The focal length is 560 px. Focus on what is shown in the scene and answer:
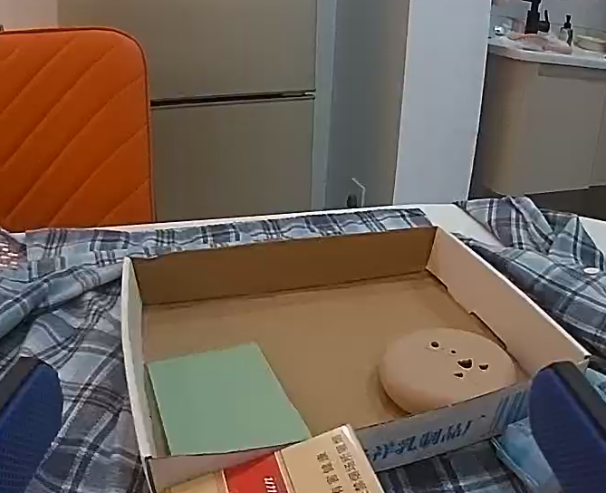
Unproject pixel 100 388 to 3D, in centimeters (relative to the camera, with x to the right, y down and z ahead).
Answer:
(-11.7, 8.4, 30.3)

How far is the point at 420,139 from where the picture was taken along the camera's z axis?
53.14 inches

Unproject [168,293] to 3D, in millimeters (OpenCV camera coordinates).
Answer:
(-94, 34, 384)

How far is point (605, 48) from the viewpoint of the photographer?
1728 mm

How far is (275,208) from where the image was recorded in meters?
1.223

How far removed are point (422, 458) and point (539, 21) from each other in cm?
185.6

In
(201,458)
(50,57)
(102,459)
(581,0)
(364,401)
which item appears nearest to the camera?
(201,458)

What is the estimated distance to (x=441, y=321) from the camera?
0.386 m

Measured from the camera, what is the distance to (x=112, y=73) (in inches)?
20.99

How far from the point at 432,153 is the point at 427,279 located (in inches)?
39.62

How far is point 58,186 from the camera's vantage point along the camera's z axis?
0.556 meters

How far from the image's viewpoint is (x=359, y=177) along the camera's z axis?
62.10 inches

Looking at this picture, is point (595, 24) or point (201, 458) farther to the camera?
point (595, 24)

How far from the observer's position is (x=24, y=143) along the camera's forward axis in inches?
21.57

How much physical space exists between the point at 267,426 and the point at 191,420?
0.132ft

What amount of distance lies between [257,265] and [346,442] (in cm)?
19.5

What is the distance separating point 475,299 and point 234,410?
0.196 m

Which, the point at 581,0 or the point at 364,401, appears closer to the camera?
the point at 364,401

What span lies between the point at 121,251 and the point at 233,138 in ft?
2.335

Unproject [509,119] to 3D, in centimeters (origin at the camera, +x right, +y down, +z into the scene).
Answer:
(57.3, -34.3, 143.7)

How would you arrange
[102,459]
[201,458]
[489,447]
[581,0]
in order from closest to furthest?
[201,458]
[102,459]
[489,447]
[581,0]

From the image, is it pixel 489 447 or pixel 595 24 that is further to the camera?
pixel 595 24

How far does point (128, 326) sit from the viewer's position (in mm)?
295
